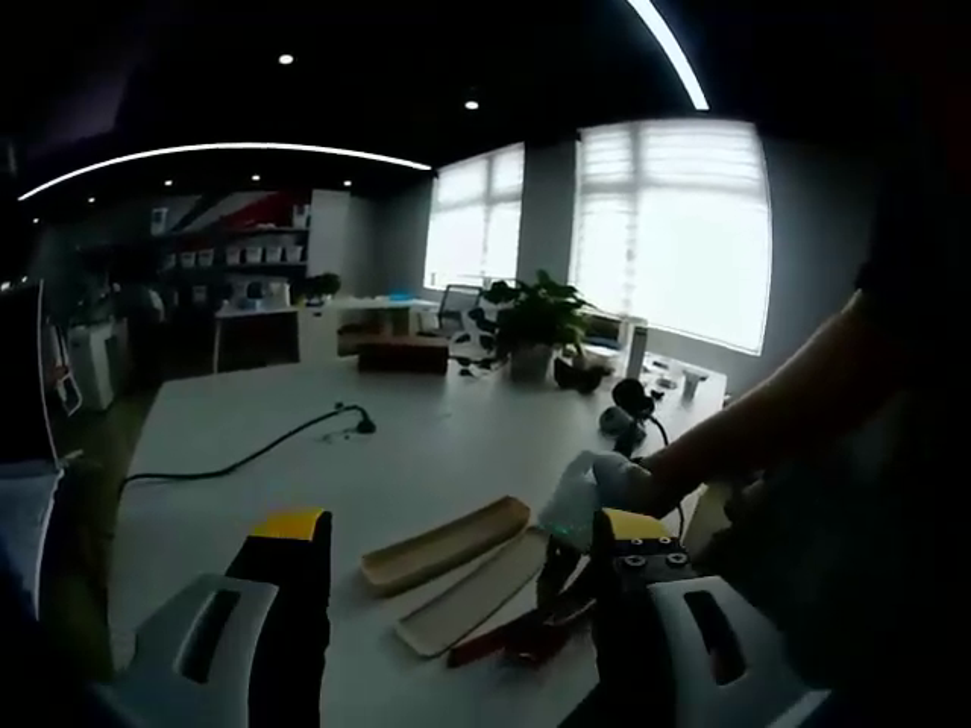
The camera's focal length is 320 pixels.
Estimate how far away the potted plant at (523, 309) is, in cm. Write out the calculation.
True size: about 31.1 cm
Endpoints: (500, 282), (556, 348)
Size in pixels = sqrt((556 - 500)^2 + (348 - 282)^2) = 87 px
Depth = focal length * true size / size in pixels = 320 * 31.1 / 87 = 114.4 cm
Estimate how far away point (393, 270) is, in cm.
545.1
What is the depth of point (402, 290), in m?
5.28
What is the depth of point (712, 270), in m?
1.95
